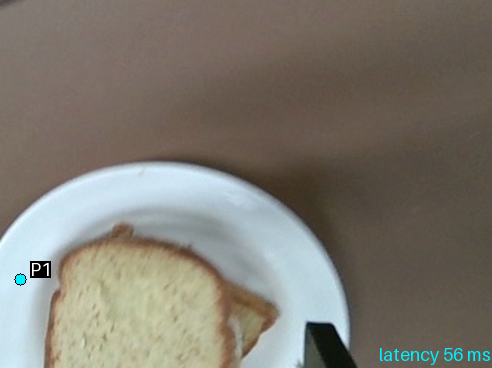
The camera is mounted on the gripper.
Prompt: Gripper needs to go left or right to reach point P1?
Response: left

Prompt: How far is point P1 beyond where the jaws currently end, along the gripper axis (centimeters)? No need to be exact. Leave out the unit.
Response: 19

